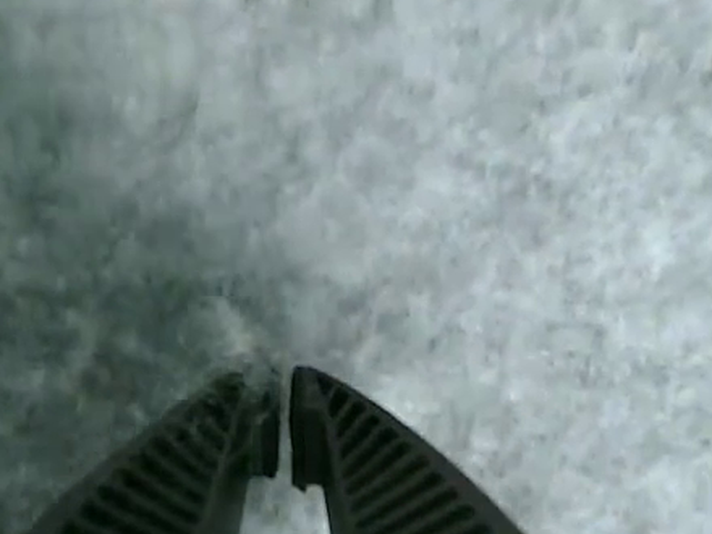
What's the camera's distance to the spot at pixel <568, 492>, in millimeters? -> 133 millimeters
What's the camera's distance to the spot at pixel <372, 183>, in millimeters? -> 136 millimeters
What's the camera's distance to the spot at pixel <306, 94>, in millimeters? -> 138 millimeters
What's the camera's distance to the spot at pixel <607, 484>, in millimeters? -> 134 millimeters
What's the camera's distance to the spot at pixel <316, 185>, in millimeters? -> 135 millimeters
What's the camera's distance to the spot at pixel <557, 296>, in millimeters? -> 137 millimeters
